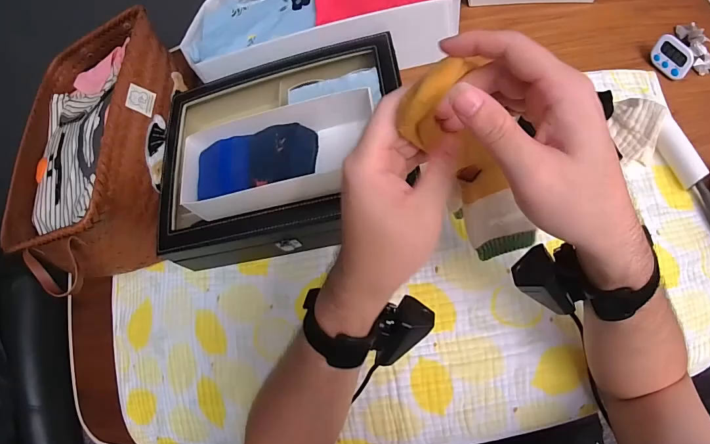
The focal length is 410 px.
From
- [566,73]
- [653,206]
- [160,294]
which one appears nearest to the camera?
[566,73]

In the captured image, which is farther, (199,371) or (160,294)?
(160,294)

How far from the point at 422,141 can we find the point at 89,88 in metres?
0.631

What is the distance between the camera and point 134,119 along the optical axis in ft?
1.523

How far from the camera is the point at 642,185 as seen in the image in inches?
16.24

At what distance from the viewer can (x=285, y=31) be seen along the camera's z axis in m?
0.548

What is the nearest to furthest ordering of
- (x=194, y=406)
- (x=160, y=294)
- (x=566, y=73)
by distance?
(x=566, y=73) < (x=194, y=406) < (x=160, y=294)

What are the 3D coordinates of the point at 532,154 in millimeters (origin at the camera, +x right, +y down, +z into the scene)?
(83, -31, 175)

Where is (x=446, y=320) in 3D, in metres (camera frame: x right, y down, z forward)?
(0.100, 0.110, 0.433)

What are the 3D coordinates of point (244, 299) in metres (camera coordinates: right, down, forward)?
(-0.144, 0.099, 0.501)

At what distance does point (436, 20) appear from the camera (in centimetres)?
47.4

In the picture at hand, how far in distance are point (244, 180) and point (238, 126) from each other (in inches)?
2.80

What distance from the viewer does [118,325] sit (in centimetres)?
53.4

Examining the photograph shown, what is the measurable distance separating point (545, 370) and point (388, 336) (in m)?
0.208

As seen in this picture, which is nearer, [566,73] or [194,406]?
[566,73]

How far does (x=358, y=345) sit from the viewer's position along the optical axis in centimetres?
29.9

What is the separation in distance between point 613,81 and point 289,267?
20.50 inches

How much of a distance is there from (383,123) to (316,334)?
16.3 cm

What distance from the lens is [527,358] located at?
40.0 cm

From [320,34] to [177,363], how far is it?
1.583 ft

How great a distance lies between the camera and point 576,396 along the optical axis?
0.374m

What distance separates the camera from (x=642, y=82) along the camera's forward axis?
456 mm
